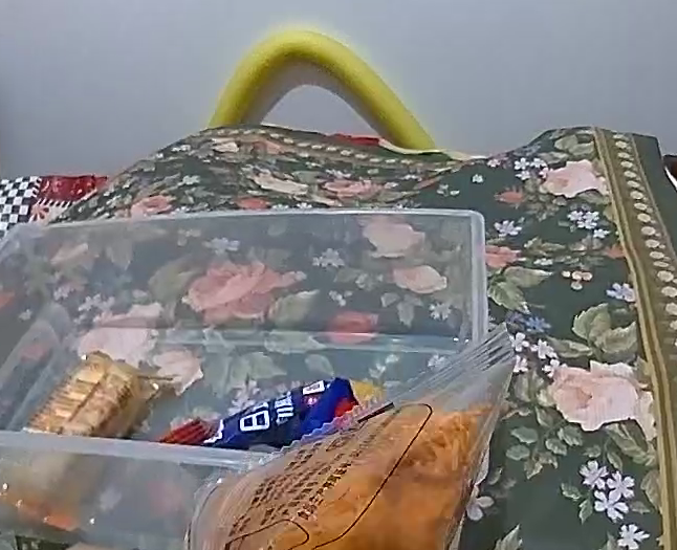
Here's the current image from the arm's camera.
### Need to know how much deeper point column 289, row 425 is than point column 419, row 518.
10.0 cm

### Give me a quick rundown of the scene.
An open see-through container with a few wrapped items in it sits on dark green floral fabric. A clear packet with orange contents is in front of it, and a yellow arched shape sticks up behind against a plain pale wall.

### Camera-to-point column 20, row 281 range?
33.3 cm

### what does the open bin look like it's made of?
Clear plastic

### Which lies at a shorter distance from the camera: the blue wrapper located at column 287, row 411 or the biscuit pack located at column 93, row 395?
the blue wrapper

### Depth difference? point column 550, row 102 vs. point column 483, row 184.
83.6 cm

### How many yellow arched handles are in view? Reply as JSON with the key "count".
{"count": 1}

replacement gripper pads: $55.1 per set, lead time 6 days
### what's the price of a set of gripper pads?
A set of gripper pads costs $55.1.

